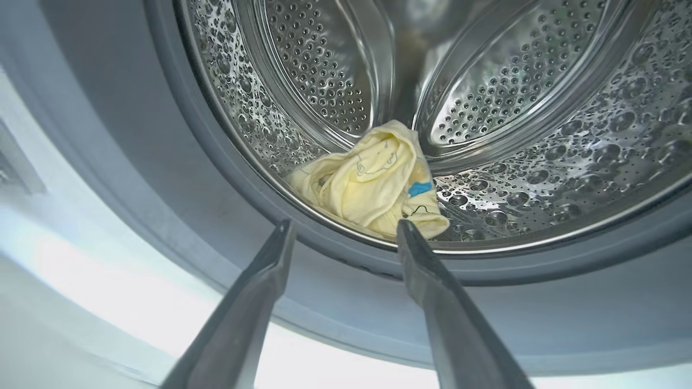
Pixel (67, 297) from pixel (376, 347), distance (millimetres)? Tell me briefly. Between pixel (67, 297) and pixel (376, 347), the distance is 191 mm.
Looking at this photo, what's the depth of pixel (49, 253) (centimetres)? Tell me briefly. Pixel (49, 253) sits 13.5 cm from the camera.
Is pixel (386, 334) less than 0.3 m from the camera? yes
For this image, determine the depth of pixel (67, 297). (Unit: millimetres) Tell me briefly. The depth of pixel (67, 297) is 153 mm.
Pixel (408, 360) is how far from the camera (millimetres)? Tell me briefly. The distance between the lens and pixel (408, 360) is 172 mm.
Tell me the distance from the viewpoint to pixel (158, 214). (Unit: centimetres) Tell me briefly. Pixel (158, 214) appears at a camera distance of 11.2 cm.
